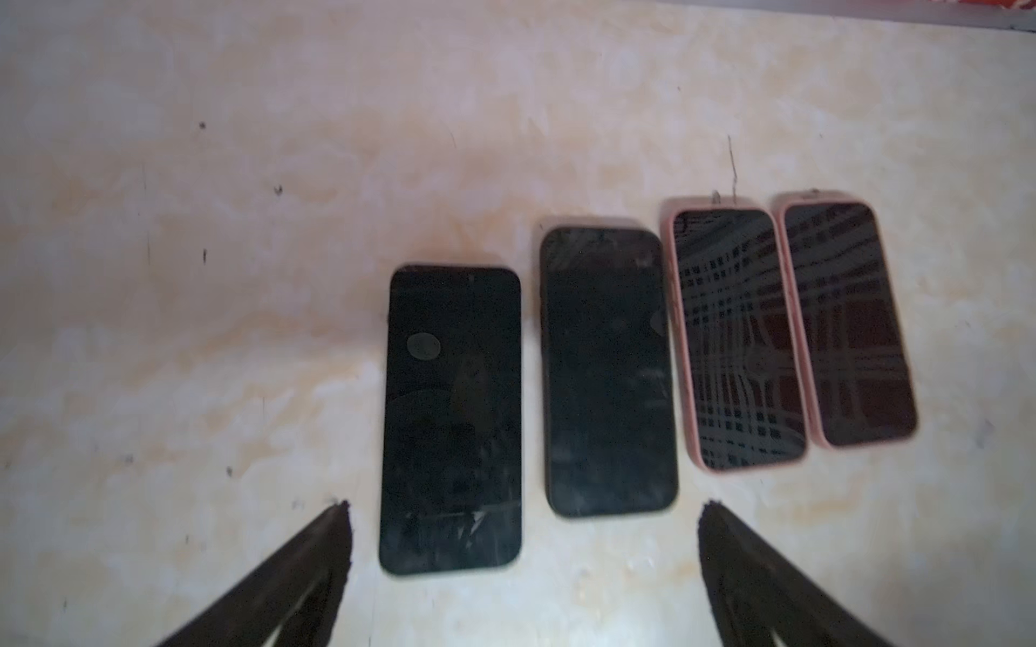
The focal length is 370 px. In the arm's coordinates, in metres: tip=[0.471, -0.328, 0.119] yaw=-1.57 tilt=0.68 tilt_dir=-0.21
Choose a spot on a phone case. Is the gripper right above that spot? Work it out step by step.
Phone case: at (677, 205)
Spot straight below the gripper: (490, 466)
Gap right in the picture ≈ 0.120 m
Gap up in the picture ≈ 0.147 m
Picture right, in the arm's axes = (cos(yaw), sin(yaw)) = (cos(-1.57), sin(-1.57)) = (0.001, -1.000)
Picture up, in the arm's axes = (-sin(yaw), cos(yaw)) = (1.000, 0.001)
Move = gap right · picture right + gap up · picture up = 0.120 · (0.001, -1.000) + 0.147 · (1.000, 0.001) = (0.147, -0.120) m
Target = tip + move = (0.471, -0.328) + (0.147, -0.120) = (0.618, -0.448) m
Distance to move = √(0.147² + (-0.120)²) = 0.190 m
Lined up (within 0.02 m)? 0.190 ≥ 0.02, so no
